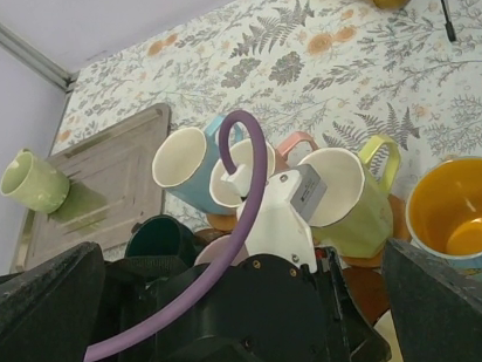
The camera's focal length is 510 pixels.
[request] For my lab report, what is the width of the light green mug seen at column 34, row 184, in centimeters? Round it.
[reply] 8 cm
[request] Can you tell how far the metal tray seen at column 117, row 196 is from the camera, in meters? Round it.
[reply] 0.84 m
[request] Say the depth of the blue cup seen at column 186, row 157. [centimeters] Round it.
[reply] 61 cm
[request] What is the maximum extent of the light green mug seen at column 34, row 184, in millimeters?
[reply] 118 mm
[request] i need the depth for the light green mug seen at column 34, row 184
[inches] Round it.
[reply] 34 in
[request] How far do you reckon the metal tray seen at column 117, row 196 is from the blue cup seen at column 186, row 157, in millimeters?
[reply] 272 mm
